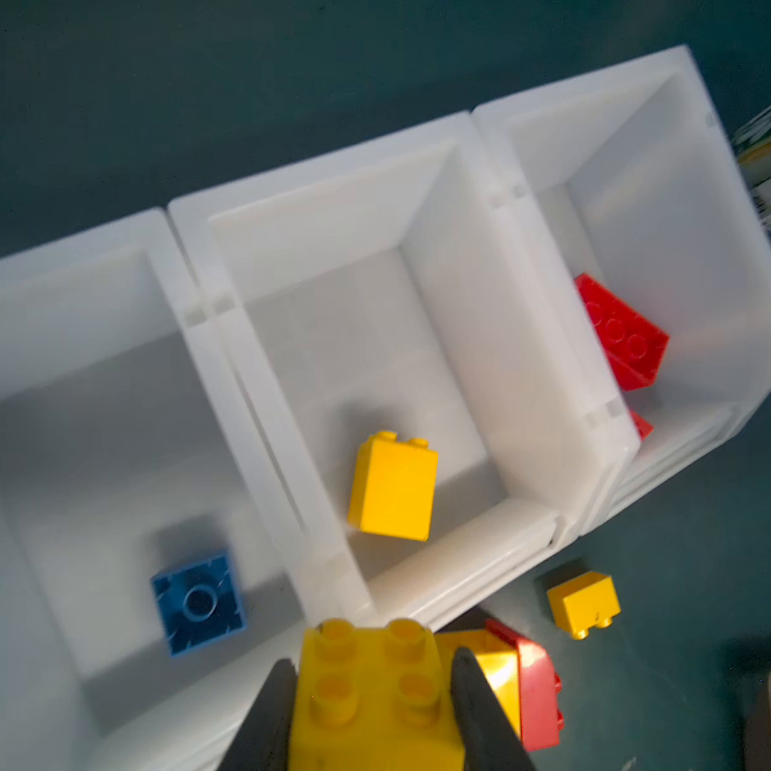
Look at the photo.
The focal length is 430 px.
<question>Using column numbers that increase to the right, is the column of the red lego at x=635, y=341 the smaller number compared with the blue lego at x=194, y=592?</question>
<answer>no</answer>
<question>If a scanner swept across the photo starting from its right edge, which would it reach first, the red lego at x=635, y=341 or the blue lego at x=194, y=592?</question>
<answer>the red lego</answer>
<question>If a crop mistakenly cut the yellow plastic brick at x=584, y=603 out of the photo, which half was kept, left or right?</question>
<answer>left</answer>
